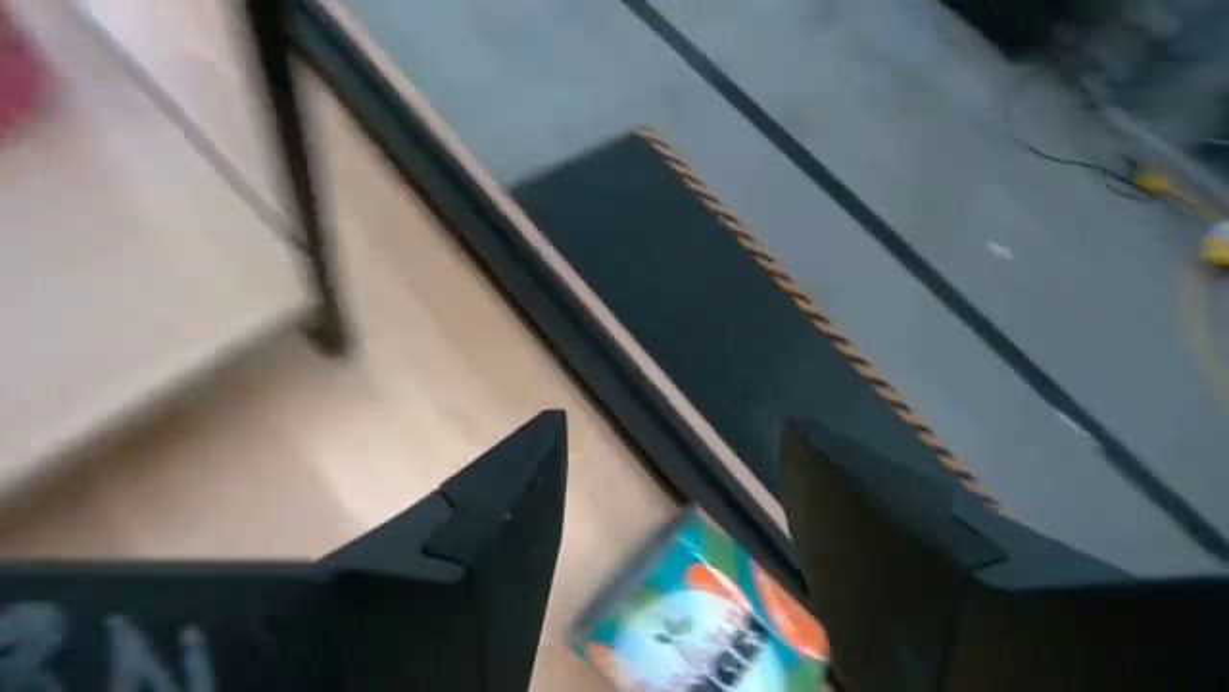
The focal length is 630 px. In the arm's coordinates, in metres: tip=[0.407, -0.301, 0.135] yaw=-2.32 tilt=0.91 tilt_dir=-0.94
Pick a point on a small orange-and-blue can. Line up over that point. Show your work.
Small orange-and-blue can: pixel (701, 625)
Where the gripper would land: (555, 592)
Gap right in the image ≈ 0.034 m
Gap up in the image ≈ -0.018 m
Image right, in the arm's axes = (cos(yaw), sin(yaw)) = (cos(-2.32), sin(-2.32)) = (-0.681, -0.732)
Image up, in the arm's axes = (-sin(yaw), cos(yaw)) = (0.732, -0.681)
Move = gap right × image right + gap up × image up = 0.034 × (-0.681, -0.732) + (-0.018) × (0.732, -0.681) = (-0.036, -0.013) m
Target = tip + move = (0.407, -0.301) + (-0.036, -0.013) = (0.371, -0.314) m
Distance to move = √((-0.036)² + (-0.013)²) = 0.038 m
Lined up before moving (within 0.02 m)? 0.038 ≥ 0.02, so no
